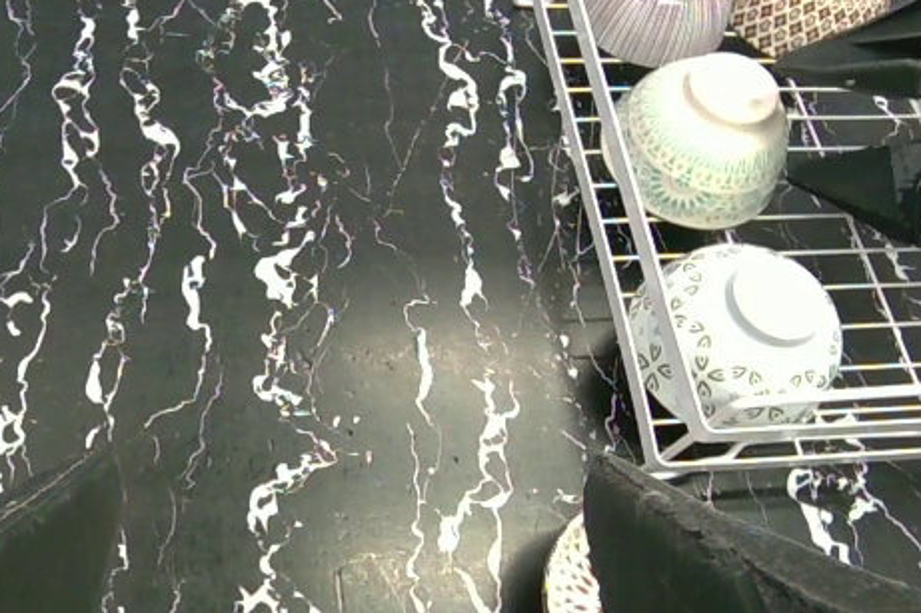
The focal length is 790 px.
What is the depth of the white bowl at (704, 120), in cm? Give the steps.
Real span ≈ 10.2 cm
Edges: (687, 61), (732, 227)
Span in pixels = √((732 - 687)² + (227 - 61)²) = 172 px
Depth = focal length · real span / span in pixels = 790 · 10.2 / 172 = 46.8 cm
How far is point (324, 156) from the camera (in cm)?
54.3
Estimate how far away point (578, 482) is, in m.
0.458
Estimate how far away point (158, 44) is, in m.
0.575
